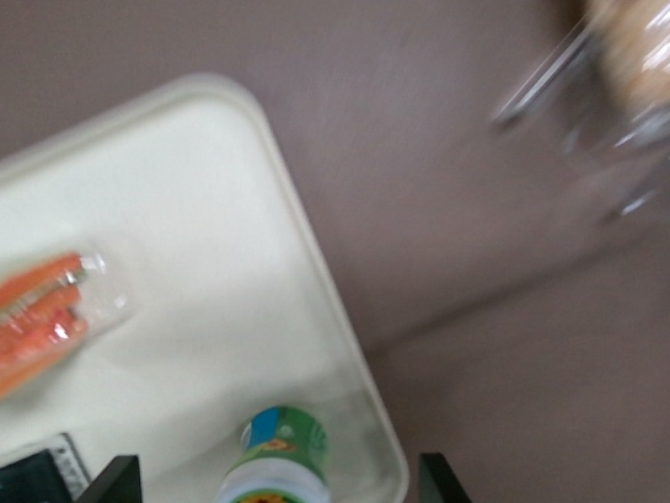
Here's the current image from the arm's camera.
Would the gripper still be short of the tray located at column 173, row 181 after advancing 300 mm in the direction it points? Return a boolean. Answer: false
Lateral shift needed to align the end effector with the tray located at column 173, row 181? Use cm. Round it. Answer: left 7 cm
